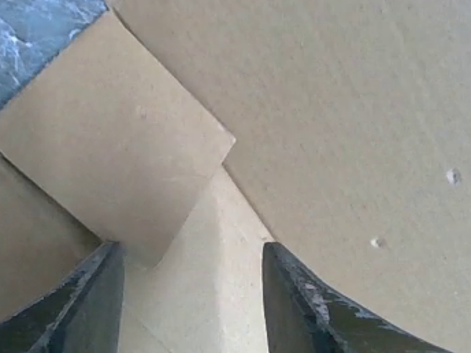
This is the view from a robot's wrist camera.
breadth of the cardboard @ 104,132: 62 millimeters.
range to the cardboard @ 104,132: 158 millimeters.
